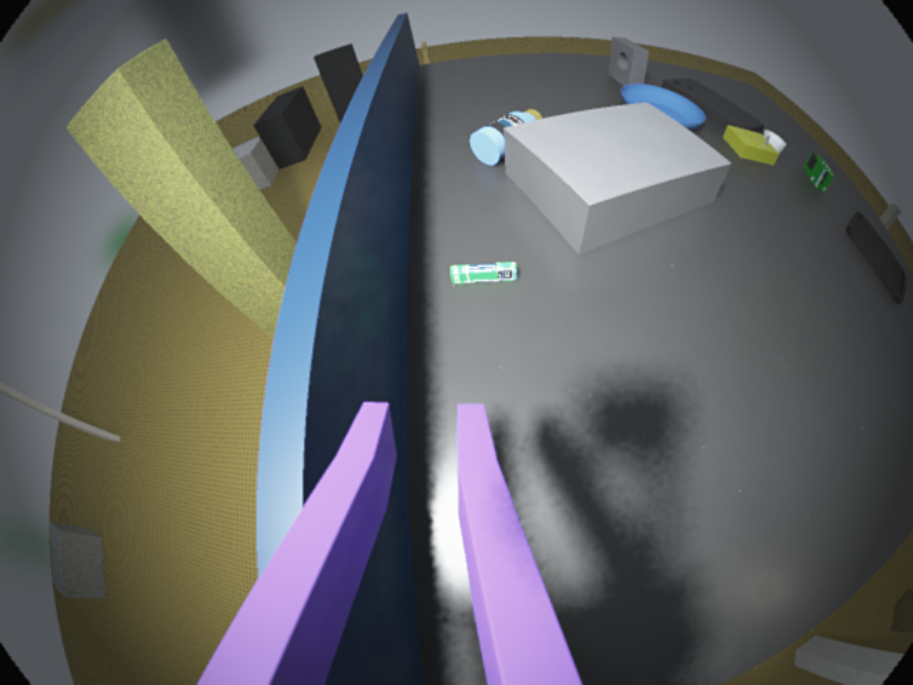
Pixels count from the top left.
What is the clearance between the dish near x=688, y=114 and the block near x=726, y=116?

4.6 cm.

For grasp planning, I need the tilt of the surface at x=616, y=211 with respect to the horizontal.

90 degrees.

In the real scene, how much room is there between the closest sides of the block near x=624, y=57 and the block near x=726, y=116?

5.7 cm.

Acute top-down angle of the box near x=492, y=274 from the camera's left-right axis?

1 degree.

